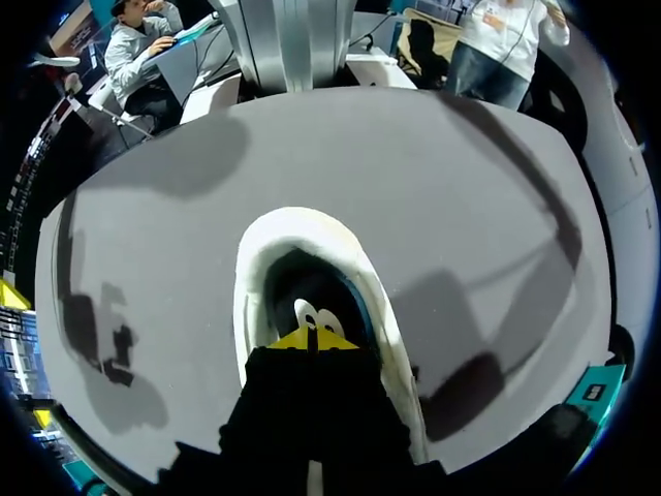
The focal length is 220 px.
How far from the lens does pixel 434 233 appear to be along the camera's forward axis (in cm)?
19.5

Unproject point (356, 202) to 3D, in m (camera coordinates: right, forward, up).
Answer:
(0.032, 0.203, 0.043)

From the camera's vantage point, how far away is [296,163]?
21.5 centimetres

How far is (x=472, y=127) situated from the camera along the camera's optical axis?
9.46 inches

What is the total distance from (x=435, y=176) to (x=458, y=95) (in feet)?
0.748

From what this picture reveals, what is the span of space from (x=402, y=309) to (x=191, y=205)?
236 millimetres

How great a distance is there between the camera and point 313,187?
207mm

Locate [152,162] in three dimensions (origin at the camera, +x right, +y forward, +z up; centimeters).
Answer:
(-24.4, 22.4, 12.1)

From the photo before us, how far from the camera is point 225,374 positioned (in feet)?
0.528

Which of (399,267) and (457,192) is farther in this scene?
(457,192)

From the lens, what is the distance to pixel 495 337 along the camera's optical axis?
166mm

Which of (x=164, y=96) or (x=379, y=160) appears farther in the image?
(x=164, y=96)

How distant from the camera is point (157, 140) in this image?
0.236 metres

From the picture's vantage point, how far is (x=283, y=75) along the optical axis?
46.1cm

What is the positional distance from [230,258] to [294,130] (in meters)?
0.160

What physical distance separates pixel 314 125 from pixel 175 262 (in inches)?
8.58

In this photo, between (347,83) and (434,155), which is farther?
(347,83)
